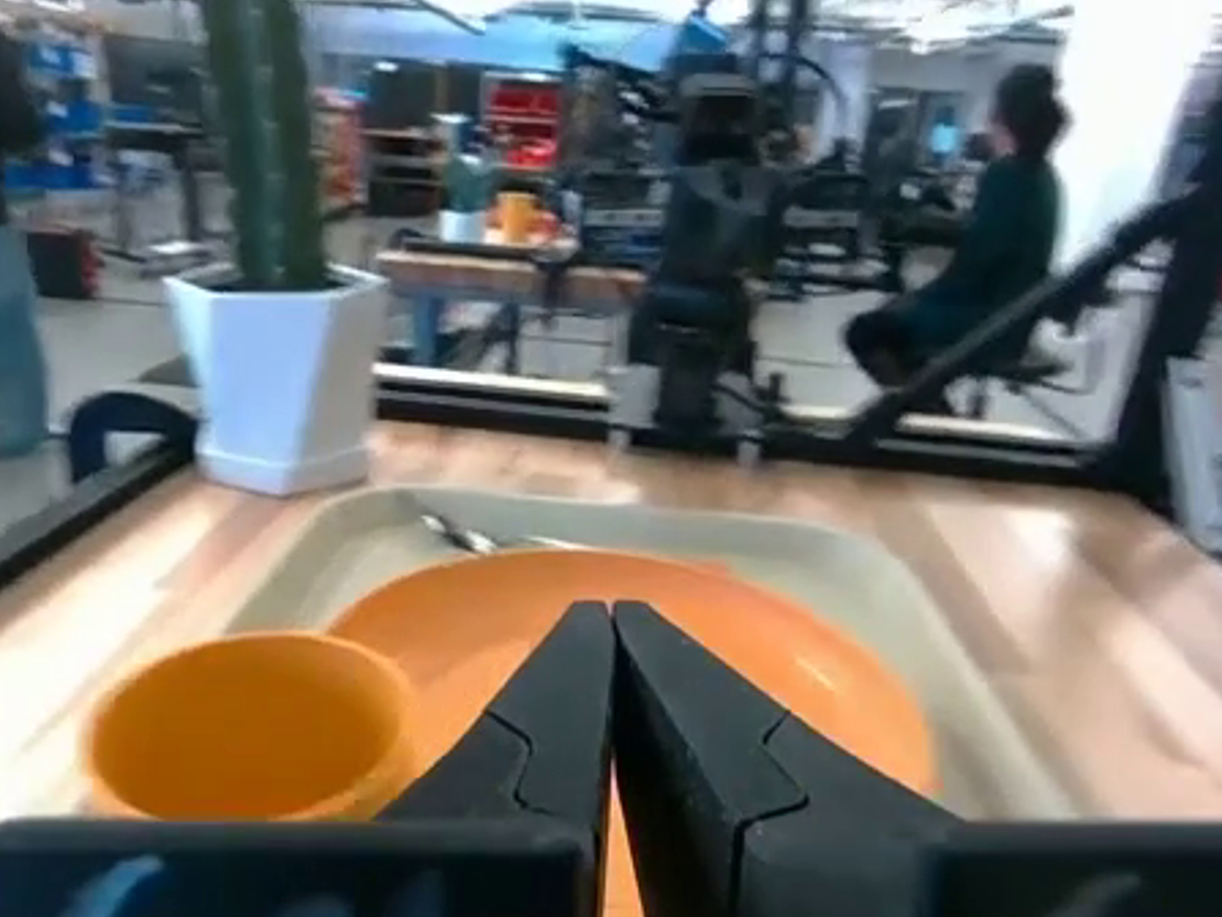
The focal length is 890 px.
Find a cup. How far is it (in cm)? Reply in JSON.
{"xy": [252, 730], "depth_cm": 25.1}
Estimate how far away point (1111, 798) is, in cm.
36.5
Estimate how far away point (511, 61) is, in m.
4.07
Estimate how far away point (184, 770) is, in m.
0.24
